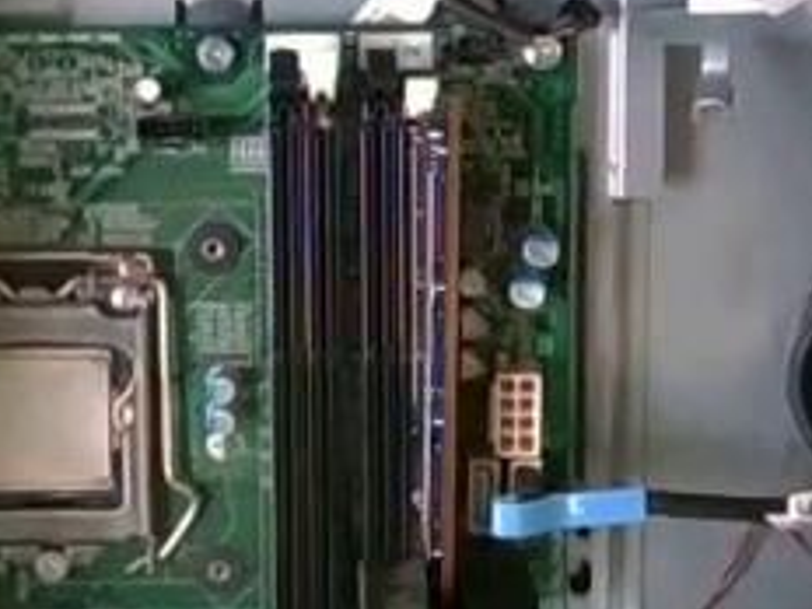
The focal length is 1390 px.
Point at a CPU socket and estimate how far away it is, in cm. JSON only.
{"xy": [57, 341], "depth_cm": 30.9}
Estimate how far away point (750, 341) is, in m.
0.332
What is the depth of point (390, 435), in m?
0.310
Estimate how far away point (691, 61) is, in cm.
32.1
